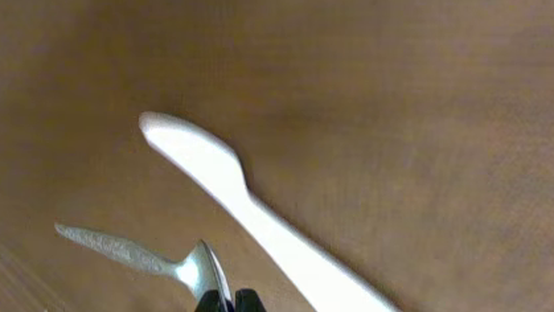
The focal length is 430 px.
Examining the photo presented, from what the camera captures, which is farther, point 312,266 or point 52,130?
point 52,130

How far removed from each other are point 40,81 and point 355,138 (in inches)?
11.17

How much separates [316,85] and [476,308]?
114 mm

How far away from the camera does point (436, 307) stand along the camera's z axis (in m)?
0.17

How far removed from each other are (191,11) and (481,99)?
0.567 feet

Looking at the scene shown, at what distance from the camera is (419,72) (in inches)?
7.29

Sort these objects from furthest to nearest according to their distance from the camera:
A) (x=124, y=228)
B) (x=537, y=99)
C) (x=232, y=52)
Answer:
(x=124, y=228)
(x=232, y=52)
(x=537, y=99)

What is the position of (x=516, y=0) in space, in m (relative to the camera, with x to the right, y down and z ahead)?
(0.090, -0.059, 0.171)

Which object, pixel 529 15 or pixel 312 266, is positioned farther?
pixel 312 266

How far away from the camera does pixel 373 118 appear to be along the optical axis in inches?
7.56

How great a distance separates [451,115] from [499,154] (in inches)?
0.89

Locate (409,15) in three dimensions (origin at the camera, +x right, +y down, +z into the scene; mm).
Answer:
(56, -61, 191)

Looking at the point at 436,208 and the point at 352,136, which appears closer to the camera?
the point at 436,208

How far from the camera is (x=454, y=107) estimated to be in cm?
17.6

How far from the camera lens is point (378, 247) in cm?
18.2

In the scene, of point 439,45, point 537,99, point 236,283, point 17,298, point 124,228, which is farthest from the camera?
point 17,298

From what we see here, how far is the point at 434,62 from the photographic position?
0.599ft

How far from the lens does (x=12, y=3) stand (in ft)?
1.30

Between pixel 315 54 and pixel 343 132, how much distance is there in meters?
0.04

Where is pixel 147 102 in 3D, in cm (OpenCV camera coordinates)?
(-8.4, -3.5, 27.0)

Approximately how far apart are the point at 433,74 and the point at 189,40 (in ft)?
0.47

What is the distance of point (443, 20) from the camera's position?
0.18 meters

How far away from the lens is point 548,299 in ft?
0.50
